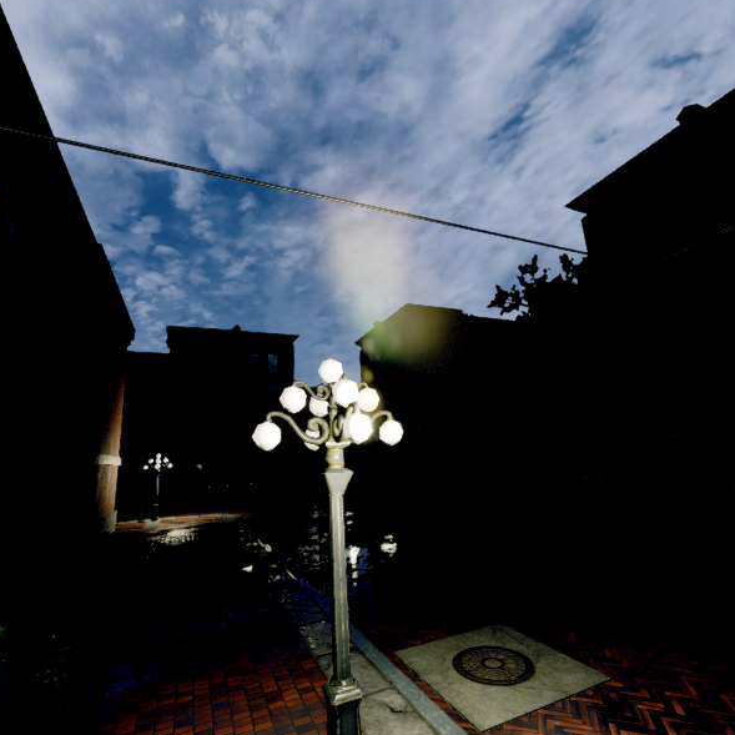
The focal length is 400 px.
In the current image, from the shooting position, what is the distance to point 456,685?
507 cm

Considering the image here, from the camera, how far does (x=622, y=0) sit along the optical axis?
2818 inches

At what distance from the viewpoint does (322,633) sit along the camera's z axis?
6.54 m

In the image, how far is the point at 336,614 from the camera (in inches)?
137

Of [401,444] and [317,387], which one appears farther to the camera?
[401,444]

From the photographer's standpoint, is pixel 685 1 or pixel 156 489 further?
pixel 685 1

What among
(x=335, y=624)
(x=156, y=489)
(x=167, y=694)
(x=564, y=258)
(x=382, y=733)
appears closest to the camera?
(x=335, y=624)

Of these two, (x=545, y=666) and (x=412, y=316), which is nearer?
(x=545, y=666)

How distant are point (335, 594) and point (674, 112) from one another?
10140 centimetres

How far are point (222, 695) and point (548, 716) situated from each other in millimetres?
3821

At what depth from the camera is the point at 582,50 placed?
78981 millimetres

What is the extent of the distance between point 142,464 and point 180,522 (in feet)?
56.9

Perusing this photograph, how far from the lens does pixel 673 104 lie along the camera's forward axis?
7209cm

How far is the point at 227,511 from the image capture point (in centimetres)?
2684

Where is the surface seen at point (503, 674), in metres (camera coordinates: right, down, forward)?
(1.77, 4.00, 5.26)

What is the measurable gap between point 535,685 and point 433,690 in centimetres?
126

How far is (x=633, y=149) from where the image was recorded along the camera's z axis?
3111 inches

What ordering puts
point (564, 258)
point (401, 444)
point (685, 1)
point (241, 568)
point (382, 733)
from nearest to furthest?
1. point (382, 733)
2. point (241, 568)
3. point (564, 258)
4. point (401, 444)
5. point (685, 1)

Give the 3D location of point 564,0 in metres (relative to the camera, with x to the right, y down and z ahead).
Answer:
(38.43, -71.73, 77.13)

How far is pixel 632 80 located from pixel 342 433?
104 meters

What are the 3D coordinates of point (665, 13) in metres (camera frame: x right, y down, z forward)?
(51.46, -61.30, 68.25)

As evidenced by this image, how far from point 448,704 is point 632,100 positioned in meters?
104

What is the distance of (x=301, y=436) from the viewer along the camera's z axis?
12.3 feet
